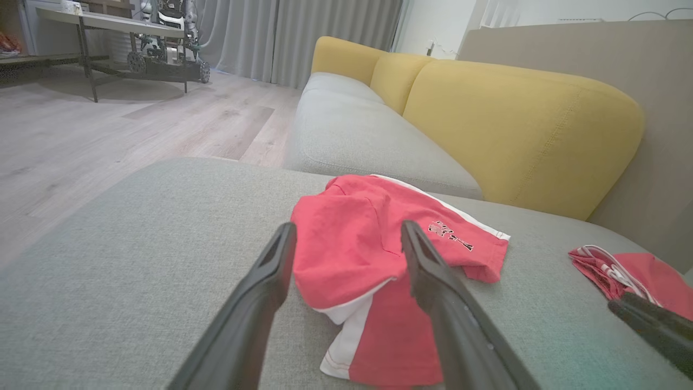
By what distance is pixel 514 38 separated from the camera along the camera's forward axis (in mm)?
1233

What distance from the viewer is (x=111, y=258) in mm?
238

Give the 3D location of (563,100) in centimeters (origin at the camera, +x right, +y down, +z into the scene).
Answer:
(53.9, -26.4, 63.4)

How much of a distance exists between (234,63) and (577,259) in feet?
12.969

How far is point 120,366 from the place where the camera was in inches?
6.64

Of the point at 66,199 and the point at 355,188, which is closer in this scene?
the point at 355,188

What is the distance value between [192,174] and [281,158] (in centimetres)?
105.0

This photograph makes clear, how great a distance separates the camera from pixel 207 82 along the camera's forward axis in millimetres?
2626

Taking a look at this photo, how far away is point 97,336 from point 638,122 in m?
1.076

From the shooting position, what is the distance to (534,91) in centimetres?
71.3

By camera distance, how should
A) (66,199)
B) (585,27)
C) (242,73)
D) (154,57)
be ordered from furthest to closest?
(242,73), (154,57), (585,27), (66,199)

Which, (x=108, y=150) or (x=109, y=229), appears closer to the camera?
(x=109, y=229)

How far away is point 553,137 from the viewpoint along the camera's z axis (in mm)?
647

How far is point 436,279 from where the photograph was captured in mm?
76

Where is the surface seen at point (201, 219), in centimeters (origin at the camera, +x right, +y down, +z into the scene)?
(-16.8, 1.5, 30.5)

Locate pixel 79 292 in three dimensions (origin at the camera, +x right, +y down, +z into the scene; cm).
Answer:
(-21.7, 7.0, 20.4)

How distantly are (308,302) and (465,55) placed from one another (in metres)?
1.947

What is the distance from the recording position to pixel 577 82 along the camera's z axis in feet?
2.088

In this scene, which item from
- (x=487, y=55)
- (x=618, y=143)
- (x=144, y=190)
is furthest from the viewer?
(x=487, y=55)

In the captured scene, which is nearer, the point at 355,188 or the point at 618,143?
the point at 355,188

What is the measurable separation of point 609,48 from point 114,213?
131.6 centimetres

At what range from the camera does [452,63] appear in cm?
127.7

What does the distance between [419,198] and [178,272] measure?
0.325m
